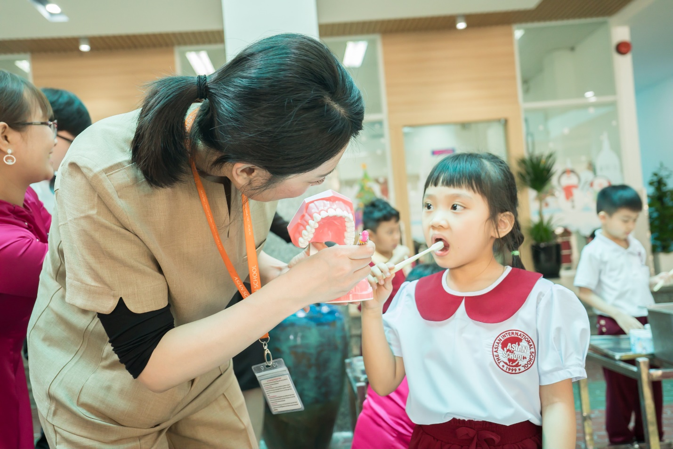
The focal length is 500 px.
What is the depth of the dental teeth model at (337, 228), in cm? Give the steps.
Edge pixels: (314, 195), (340, 303)
True size ≈ 26.5 cm
Size in the image = √((340 - 314)² + (303 - 195)²) = 111 px
Depth = focal length · true size / size in the image = 500 · 26.5 / 111 = 119.4 cm
